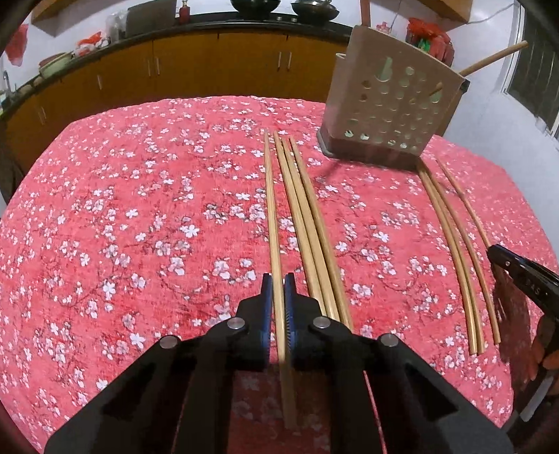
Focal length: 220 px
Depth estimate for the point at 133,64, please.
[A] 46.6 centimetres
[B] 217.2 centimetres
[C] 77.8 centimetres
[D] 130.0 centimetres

C

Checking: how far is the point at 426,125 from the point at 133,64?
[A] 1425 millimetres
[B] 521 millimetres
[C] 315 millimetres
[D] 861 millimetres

A

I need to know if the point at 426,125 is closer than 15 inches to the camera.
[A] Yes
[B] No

A

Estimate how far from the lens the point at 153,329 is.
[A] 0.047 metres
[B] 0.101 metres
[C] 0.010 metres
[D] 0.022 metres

B

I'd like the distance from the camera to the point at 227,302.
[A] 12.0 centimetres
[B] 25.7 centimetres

A

